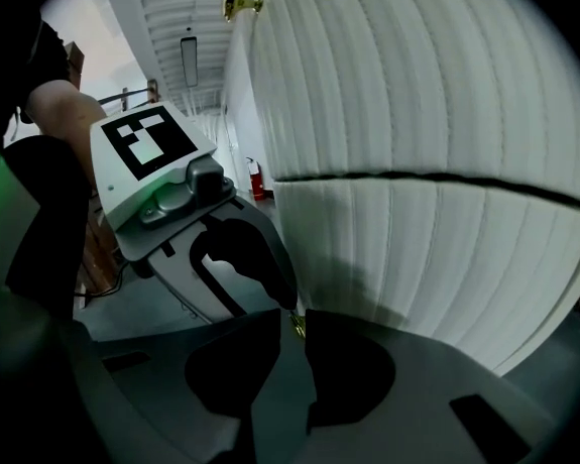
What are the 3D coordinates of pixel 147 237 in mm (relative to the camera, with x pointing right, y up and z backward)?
(-95, -3, -81)

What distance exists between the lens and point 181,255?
0.088 metres

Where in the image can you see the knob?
(298,325)

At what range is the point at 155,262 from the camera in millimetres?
78

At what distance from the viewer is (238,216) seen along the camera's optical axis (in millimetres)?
132

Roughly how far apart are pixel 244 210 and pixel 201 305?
9.0cm

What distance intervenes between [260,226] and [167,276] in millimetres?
86

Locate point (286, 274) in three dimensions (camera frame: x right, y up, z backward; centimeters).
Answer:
(-0.3, -3.8, -13.4)

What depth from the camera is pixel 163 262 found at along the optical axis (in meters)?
0.081

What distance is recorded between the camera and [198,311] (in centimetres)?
7.9

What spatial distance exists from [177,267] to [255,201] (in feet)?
5.660

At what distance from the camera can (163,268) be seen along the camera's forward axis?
0.260ft

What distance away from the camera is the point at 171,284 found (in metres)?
0.078

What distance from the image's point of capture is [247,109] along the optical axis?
5.040 feet
